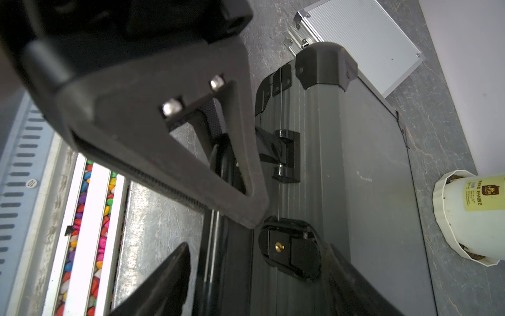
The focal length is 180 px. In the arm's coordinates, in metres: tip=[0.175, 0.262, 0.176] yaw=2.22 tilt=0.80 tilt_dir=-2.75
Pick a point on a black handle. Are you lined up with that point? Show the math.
Black handle: at (213, 273)
Spot straight below the gripper: (224, 228)
Error right in the image ≈ -0.021 m
Error up in the image ≈ -0.008 m
Image right, in the arm's axes = (cos(yaw), sin(yaw)) = (cos(2.22), sin(2.22)) = (-0.605, 0.797)
Image up, in the arm's axes = (-sin(yaw), cos(yaw)) = (-0.797, -0.605)
Move = error right · image right + error up · image up = -0.021 · (-0.605, 0.797) + (-0.008) · (-0.797, -0.605) = (0.019, -0.012) m
Goal = tip + move = (0.175, 0.262) + (0.019, -0.012) = (0.194, 0.250) m
Length of the move = √(0.019² + (-0.012)²) = 0.022 m
Lined up (within 0.02 m)? 0.022 ≥ 0.02, so no
